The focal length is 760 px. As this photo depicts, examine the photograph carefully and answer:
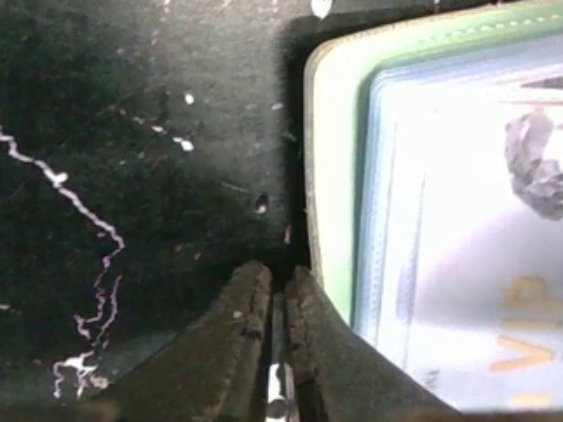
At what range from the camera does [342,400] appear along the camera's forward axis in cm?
8.2

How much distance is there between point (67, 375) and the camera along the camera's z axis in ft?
0.482

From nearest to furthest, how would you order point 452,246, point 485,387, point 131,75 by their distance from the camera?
point 131,75 → point 452,246 → point 485,387

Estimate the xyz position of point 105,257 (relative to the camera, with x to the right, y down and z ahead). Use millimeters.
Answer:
(-31, 8, 135)

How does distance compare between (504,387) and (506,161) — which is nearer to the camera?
(506,161)

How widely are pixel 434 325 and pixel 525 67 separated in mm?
53

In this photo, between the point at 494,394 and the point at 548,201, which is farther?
the point at 494,394

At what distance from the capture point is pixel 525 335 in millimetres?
154

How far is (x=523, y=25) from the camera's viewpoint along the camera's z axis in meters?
0.131

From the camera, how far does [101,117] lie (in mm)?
120

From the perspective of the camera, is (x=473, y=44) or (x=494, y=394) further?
(x=494, y=394)

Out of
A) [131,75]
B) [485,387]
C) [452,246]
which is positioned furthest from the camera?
[485,387]

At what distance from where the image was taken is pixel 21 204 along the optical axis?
0.123 meters

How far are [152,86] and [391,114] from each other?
0.128 feet

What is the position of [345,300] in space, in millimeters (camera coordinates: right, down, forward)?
(12, 17, 145)

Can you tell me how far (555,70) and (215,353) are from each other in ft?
0.249

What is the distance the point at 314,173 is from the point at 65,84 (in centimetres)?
4.4

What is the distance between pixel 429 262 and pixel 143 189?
2.13 inches

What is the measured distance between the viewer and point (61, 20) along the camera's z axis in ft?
0.358

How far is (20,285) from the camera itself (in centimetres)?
13.2

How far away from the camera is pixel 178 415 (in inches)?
3.03

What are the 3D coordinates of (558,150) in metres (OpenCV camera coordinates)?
(0.049, -0.011, 0.132)
